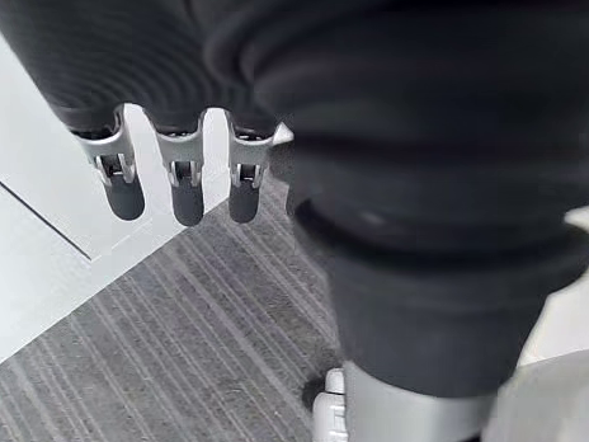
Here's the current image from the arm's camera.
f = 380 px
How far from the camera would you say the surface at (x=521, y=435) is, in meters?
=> ~0.13m
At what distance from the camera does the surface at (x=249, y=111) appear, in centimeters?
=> ~11cm
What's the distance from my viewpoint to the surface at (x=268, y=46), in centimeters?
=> ~6cm
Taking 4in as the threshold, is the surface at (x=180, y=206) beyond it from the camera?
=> Yep
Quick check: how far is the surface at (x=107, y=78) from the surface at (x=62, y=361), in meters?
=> ~0.63m
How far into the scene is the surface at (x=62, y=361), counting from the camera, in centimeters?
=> ~56cm
